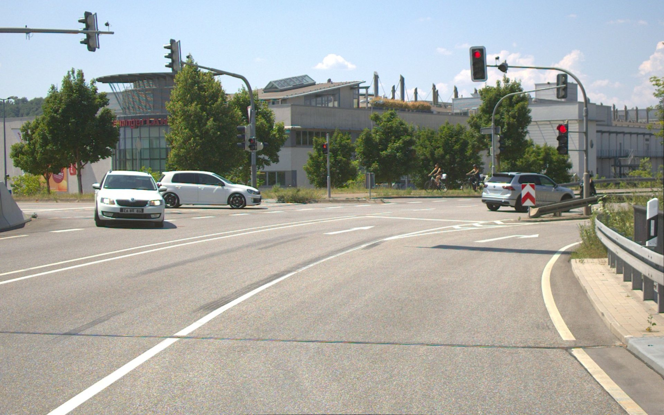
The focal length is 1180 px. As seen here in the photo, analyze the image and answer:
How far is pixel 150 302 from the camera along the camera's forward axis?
14.5 metres

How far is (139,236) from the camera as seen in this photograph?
27.3 meters

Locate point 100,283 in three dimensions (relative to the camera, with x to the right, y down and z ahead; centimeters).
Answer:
(-323, 113, 1671)

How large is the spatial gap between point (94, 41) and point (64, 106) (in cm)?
3414

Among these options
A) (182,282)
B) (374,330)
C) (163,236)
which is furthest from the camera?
(163,236)

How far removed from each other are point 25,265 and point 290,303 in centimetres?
652

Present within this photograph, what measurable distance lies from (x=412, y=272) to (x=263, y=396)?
11167 mm

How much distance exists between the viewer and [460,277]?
61.7 ft

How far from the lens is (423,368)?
9795 millimetres

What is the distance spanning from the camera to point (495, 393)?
8.82m

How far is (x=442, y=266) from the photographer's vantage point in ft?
70.0

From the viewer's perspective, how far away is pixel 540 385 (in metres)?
9.08

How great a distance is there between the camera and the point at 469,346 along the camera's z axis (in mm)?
11222

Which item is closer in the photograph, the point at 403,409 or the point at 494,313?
the point at 403,409

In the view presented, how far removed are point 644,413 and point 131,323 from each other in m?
6.10

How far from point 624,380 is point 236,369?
10.2 ft

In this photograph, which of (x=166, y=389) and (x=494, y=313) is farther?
(x=494, y=313)

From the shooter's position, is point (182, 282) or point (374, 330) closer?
point (374, 330)

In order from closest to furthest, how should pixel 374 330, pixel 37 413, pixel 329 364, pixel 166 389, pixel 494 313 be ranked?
pixel 37 413 → pixel 166 389 → pixel 329 364 → pixel 374 330 → pixel 494 313

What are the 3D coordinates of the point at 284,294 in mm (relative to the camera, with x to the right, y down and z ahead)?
(-610, 1213, 15811)

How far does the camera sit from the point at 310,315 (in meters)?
13.6

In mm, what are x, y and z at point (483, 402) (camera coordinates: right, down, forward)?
(1094, 1405, 8422)

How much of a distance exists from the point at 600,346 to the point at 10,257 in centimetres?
1270
